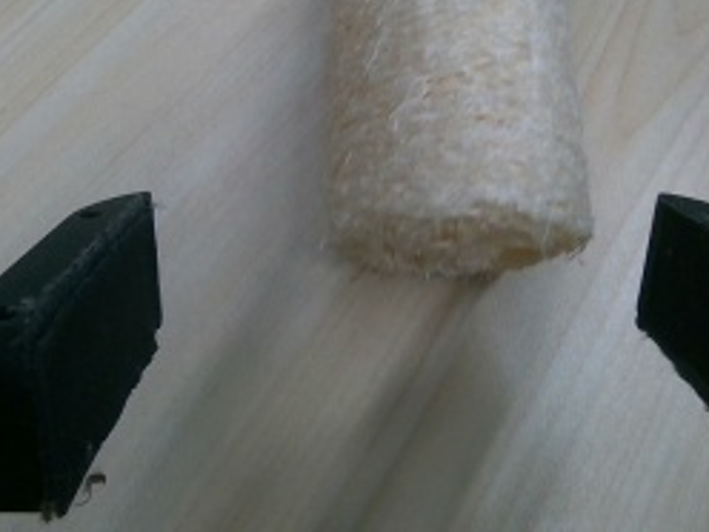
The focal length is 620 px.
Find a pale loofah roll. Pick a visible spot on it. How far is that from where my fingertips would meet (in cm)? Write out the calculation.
Where the fingertips would meet: at (399, 230), depth ≈ 11.4 cm
Pale loofah roll: at (458, 170), depth ≈ 9.5 cm
Forward = object depth - fingertip depth = 9.5 - 11.4 = -1.9 cm
Right of the fingertips ≈ 0.8 cm
Down from the fingertips ≈ -1.0 cm
Total distance = √(forward² + right² + down²) = √((-1.9)² + 0.8² + (-1.0)²) = 2.3 cm
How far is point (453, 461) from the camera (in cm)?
12.2
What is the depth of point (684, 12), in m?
0.172
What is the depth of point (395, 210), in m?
0.098
